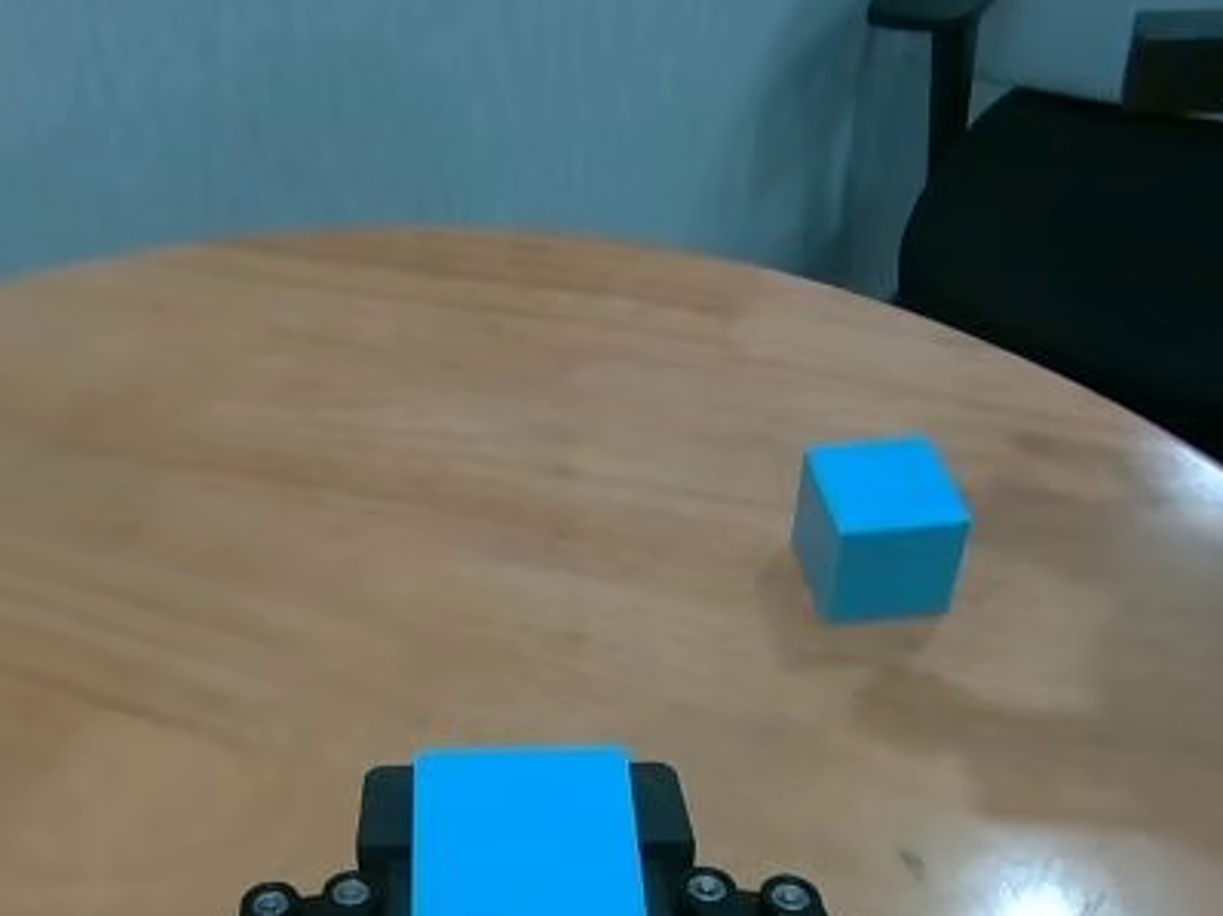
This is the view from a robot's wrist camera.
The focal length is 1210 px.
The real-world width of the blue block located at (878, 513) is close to 4.3 centimeters.
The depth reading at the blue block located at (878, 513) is 26.9 centimeters.
